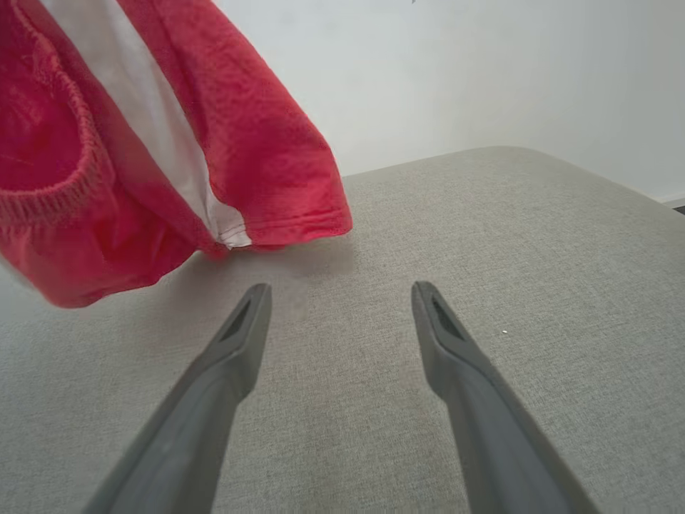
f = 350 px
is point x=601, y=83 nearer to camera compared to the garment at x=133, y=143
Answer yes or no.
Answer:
no
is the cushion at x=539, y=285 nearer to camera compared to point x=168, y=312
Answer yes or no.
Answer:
yes
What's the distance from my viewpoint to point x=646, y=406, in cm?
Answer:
It's 16.4 centimeters away.
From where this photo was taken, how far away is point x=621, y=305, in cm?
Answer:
About 21.5 centimeters.
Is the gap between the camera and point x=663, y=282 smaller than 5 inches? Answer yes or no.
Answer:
no
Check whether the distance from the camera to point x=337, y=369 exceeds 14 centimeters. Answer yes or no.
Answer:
yes
